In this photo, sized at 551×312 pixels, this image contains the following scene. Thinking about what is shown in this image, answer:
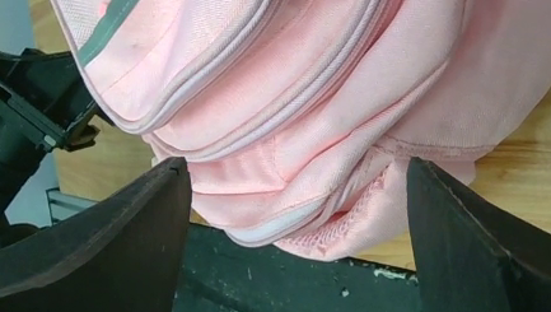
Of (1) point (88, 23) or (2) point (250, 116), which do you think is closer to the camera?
(2) point (250, 116)

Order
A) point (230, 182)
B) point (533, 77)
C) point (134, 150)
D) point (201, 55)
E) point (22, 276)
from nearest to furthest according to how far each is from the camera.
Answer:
point (22, 276)
point (533, 77)
point (201, 55)
point (230, 182)
point (134, 150)

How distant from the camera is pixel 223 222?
29.2cm

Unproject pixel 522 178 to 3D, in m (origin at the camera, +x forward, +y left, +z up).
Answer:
(0.229, -0.105, -0.010)

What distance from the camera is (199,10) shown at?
209 millimetres

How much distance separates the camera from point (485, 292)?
0.279 ft

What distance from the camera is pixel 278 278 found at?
0.392 metres

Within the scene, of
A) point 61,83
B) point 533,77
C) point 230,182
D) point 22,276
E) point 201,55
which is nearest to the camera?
point 22,276

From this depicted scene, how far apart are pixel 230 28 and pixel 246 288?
27.8cm

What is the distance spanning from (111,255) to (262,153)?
0.522ft

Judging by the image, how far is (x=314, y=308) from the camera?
0.363 metres

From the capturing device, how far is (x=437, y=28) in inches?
6.37

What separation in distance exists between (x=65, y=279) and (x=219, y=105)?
16.5 centimetres

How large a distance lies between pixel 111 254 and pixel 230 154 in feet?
0.556

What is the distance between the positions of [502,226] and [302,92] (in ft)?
0.377

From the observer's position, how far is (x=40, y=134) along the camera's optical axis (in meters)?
0.392

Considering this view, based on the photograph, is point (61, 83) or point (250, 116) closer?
point (250, 116)

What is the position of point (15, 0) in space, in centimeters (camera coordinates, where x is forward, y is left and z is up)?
(80.7, 38.6, 23.2)

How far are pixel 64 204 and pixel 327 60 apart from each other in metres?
0.706

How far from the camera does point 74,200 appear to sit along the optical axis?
2.483 ft

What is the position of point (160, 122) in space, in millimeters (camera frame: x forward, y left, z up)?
(257, 53, 16)

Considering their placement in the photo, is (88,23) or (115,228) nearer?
(115,228)

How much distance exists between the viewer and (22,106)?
38.7 centimetres
